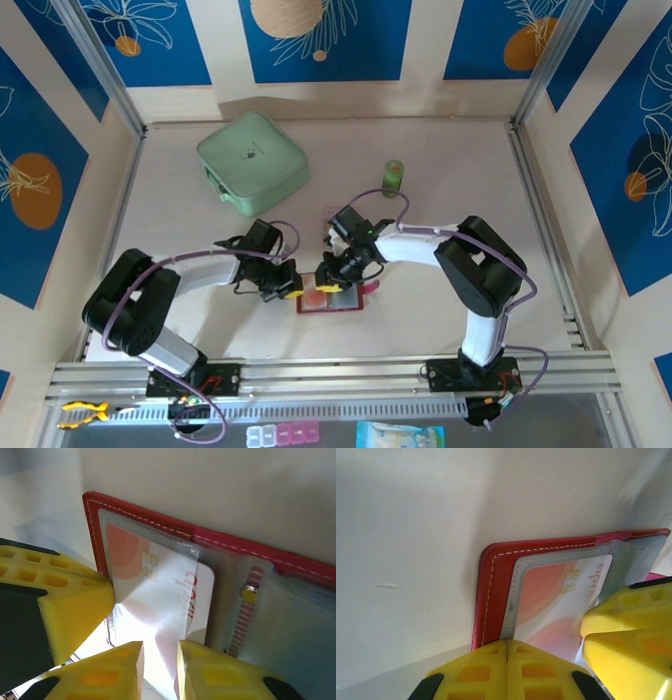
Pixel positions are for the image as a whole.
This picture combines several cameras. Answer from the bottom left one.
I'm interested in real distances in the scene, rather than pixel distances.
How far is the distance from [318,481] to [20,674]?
4.69 inches

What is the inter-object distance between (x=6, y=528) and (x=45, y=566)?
12.6 cm

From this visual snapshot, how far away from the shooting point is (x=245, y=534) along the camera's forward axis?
2.53 inches

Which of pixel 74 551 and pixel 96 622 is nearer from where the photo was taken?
pixel 96 622

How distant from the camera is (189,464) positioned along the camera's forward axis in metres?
0.064

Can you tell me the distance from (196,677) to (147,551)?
45mm

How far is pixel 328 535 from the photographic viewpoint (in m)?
0.052

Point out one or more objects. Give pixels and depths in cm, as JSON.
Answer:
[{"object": "card", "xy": [165, 586], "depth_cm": 8.8}]

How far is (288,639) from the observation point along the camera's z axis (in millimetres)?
65

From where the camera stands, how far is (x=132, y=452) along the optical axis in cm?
7.5

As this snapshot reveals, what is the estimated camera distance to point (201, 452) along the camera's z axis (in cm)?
6.1

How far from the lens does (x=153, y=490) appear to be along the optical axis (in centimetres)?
7.7

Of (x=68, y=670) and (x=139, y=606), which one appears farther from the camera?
(x=139, y=606)

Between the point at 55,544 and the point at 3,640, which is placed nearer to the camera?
the point at 3,640

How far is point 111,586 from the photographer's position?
11.5 centimetres

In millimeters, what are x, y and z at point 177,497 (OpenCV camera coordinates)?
(3, -24, 72)

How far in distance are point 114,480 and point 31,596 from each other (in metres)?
0.053

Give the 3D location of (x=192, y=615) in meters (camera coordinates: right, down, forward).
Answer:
(0.009, 0.015, 0.085)
